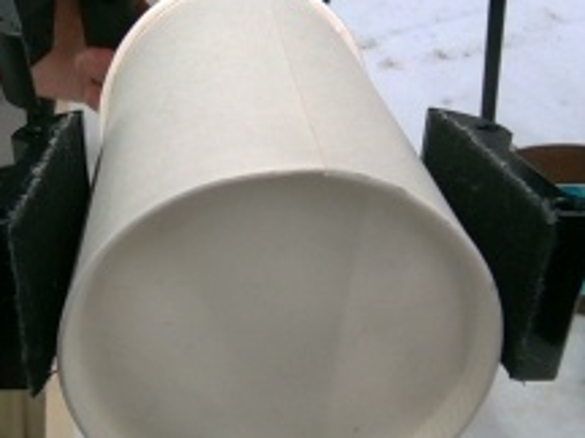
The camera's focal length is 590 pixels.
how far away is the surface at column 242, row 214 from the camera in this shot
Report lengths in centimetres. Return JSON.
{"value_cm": 6.9}

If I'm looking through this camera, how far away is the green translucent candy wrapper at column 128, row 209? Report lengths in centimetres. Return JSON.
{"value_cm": null}

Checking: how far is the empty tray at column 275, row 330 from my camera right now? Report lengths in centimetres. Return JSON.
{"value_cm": null}

